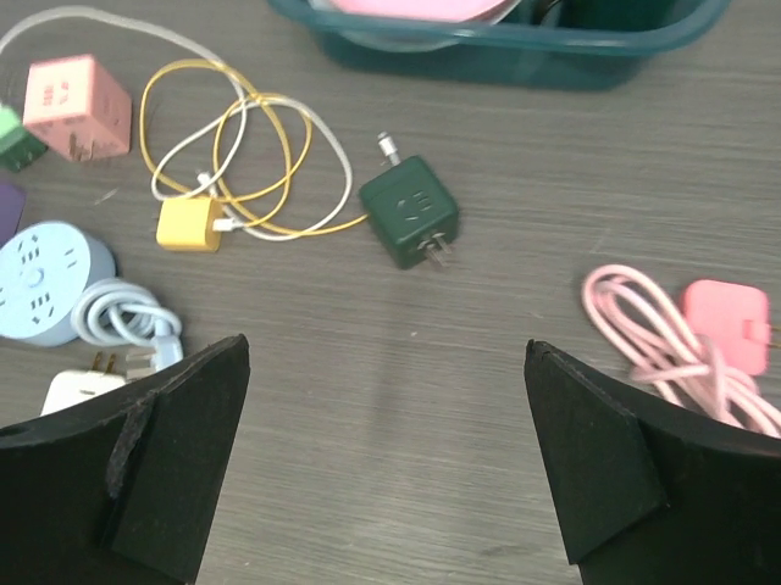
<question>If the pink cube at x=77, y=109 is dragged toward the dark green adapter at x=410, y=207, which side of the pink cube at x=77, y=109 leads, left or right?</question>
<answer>right</answer>
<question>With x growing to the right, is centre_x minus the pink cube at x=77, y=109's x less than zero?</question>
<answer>no</answer>
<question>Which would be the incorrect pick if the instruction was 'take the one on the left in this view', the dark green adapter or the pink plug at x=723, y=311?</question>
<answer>the pink plug</answer>
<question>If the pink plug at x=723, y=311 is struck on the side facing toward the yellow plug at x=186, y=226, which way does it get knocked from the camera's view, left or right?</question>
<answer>right</answer>
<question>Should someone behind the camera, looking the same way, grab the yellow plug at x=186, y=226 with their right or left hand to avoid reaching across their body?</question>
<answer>left</answer>
